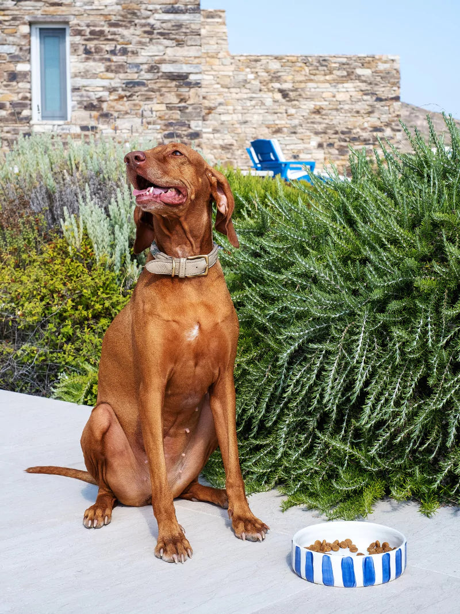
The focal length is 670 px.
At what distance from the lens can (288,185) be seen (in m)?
7.30

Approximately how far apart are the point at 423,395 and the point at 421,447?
9.2 inches

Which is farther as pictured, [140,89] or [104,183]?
[140,89]

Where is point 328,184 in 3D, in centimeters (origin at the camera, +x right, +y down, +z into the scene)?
(57, -72, 393)

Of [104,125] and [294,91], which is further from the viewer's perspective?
[294,91]

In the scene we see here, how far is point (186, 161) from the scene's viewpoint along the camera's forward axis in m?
2.65

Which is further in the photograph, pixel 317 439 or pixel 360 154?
pixel 360 154

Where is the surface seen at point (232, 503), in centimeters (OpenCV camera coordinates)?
(1, 79, 268)

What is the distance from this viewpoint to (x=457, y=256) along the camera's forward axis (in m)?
2.86

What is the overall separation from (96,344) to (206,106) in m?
16.2

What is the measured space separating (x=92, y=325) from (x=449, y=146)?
330 centimetres

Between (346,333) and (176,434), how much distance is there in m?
0.87

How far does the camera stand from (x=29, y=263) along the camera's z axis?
21.2 ft

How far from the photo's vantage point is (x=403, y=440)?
115 inches

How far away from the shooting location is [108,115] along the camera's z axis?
471 inches

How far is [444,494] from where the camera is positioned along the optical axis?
2.90 metres

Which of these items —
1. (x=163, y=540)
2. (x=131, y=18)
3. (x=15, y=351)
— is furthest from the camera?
(x=131, y=18)

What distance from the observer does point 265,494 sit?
3.14m

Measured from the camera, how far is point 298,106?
68.0ft

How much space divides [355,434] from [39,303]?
11.0ft

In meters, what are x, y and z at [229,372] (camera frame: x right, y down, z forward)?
(0.00, 0.27, 2.74)

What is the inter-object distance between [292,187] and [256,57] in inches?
583

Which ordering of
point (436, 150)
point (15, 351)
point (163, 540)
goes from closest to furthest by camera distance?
1. point (163, 540)
2. point (436, 150)
3. point (15, 351)
